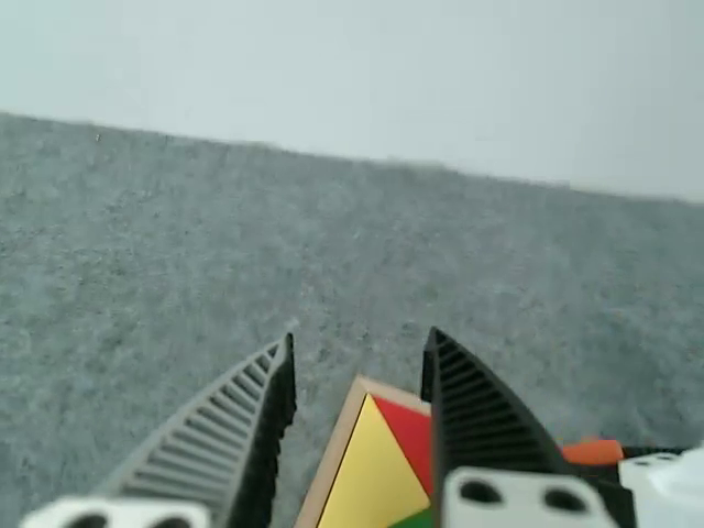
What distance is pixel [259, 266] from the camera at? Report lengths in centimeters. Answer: 33.7 centimeters or so.
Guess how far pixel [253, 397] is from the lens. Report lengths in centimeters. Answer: 10.1 centimeters.
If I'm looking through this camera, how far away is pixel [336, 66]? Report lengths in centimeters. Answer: I'd say 43.0 centimeters.
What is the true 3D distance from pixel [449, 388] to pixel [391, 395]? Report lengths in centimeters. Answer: roughly 17.0 centimeters
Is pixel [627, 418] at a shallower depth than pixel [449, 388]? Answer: No.
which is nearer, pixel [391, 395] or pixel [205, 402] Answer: Looks like pixel [205, 402].
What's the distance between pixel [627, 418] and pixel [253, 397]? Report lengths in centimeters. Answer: It's about 25.8 centimeters.
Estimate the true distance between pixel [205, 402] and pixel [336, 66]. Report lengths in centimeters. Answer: approx 38.9 centimeters
